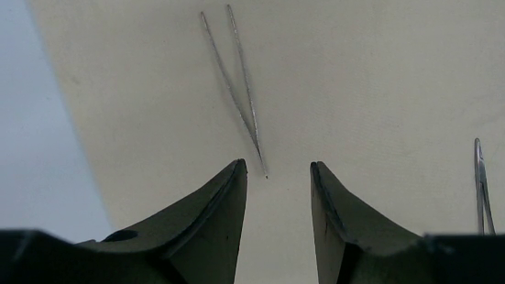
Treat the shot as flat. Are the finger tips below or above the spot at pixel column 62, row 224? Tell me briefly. The finger tips appear above the spot at pixel column 62, row 224 in the shot.
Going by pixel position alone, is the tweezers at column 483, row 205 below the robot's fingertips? Yes.
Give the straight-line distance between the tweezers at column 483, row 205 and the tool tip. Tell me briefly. 0.279 metres from the fingertips.
